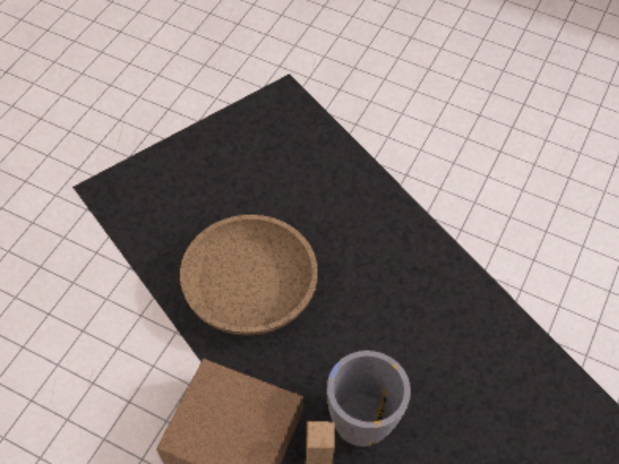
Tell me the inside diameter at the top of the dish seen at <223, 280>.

roughly 92 mm

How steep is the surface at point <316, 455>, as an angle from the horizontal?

roughly 89 deg

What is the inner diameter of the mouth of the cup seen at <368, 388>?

roughly 44 mm

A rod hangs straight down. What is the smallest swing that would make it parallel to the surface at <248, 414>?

roughly 90 deg

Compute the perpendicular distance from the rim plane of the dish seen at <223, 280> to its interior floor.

roughly 15 mm

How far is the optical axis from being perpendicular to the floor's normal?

roughly 56 deg

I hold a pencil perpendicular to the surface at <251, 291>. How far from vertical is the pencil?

roughly 0 deg

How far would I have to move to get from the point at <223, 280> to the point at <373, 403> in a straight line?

roughly 145 mm

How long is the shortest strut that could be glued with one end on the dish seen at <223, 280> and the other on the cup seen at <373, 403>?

roughly 59 mm

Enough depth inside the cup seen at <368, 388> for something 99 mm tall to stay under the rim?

no

